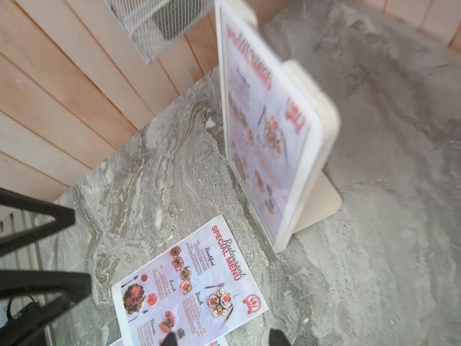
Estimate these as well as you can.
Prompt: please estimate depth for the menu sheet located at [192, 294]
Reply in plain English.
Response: The depth at the menu sheet located at [192, 294] is 0.345 m.

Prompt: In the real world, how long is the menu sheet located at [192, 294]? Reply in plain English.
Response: The estimated length of the menu sheet located at [192, 294] is 0.205 m.

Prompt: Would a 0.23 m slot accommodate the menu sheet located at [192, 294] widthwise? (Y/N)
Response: Y

